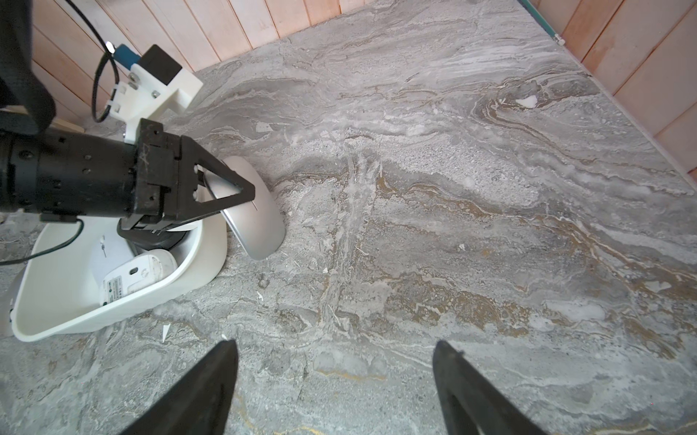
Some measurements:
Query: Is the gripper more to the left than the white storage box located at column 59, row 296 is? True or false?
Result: False
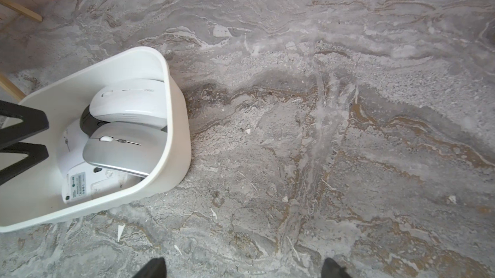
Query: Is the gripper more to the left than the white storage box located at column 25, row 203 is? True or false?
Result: False
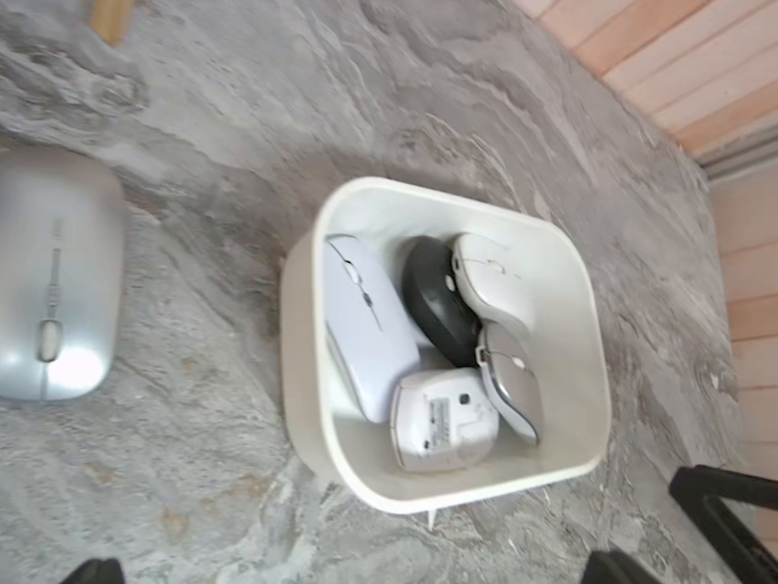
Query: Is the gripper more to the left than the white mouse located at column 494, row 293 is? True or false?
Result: True
